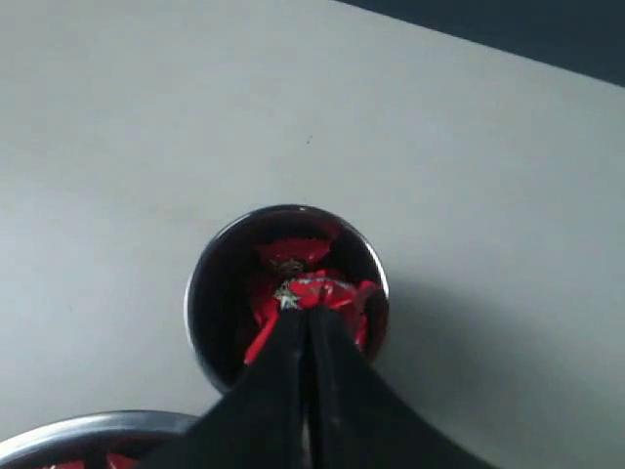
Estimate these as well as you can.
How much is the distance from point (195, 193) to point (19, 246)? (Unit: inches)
3.6

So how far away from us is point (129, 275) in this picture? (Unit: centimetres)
23.7

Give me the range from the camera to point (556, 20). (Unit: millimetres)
289

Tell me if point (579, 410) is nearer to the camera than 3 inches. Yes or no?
No

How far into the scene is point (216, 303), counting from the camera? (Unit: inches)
6.5

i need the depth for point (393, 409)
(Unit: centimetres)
7.4

